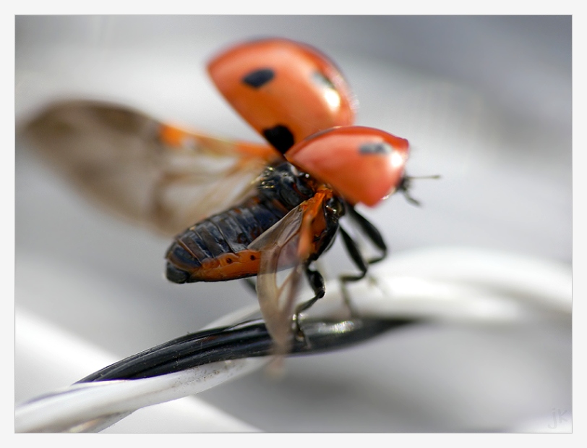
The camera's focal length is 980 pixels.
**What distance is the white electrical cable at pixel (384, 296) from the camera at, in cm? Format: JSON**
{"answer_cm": 2.9}

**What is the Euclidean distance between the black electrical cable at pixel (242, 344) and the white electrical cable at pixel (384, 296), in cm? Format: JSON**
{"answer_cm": 0.5}

